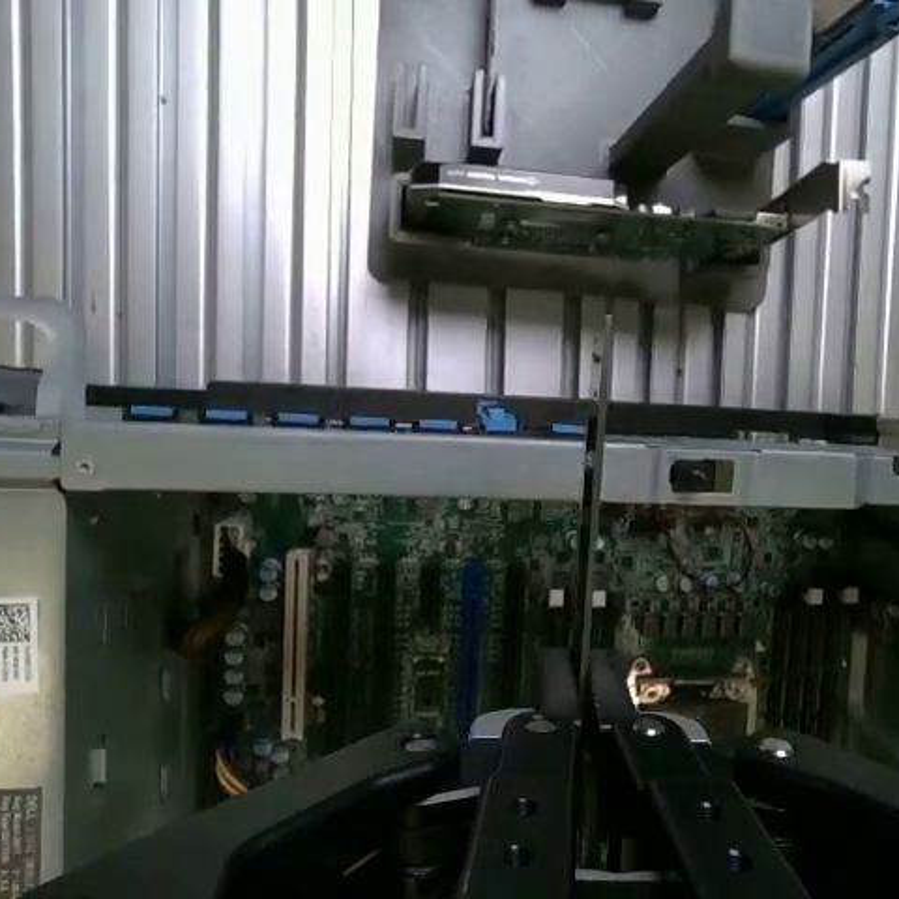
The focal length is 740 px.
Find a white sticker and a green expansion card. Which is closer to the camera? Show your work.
White sticker: at (4, 622), depth ≈ 19.3 cm
Green expansion card: at (590, 216), depth ≈ 30.3 cm
Compare the depths: 19.3 < 30.3
Closer to the camera: white sticker
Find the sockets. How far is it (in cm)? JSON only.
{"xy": [472, 628], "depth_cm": 36.1}
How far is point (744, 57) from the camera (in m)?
0.24
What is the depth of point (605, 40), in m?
0.37
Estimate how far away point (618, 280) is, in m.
0.38
